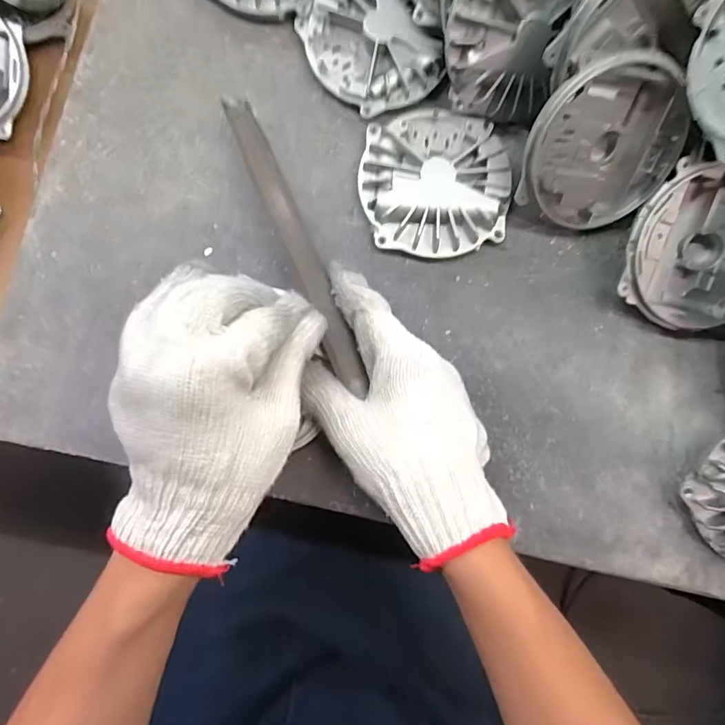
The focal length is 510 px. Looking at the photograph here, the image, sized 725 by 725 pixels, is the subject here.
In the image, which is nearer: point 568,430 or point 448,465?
point 448,465

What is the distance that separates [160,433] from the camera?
0.232m

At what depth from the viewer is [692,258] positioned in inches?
14.35

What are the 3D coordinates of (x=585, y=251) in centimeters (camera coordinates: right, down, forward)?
(16.6, -8.2, 37.8)

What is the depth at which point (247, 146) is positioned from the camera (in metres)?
0.345

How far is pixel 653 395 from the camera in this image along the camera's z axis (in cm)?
36.7

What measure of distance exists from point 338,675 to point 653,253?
1.338 feet

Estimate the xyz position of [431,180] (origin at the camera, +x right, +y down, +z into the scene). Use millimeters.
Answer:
(49, -127, 356)

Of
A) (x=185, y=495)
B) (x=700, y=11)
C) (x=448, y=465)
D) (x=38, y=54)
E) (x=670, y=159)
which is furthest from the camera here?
(x=38, y=54)

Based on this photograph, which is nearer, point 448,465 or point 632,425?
point 448,465

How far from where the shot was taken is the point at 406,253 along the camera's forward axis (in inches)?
14.56

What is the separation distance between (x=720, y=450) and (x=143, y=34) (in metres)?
0.505

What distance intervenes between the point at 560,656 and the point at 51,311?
0.381 metres

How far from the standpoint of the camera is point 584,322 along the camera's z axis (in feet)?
1.222

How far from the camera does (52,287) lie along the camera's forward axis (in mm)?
356

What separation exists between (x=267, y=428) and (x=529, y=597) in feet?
0.538

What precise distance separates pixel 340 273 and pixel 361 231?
0.191 ft

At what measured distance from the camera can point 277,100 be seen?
0.385 meters

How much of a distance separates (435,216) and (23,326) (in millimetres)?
294

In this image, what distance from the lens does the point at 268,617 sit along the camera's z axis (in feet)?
1.451

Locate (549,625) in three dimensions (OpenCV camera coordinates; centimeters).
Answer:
(10.0, 14.0, 27.2)

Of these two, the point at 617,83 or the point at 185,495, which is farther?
the point at 617,83

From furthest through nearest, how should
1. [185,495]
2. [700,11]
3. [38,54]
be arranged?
[38,54], [700,11], [185,495]
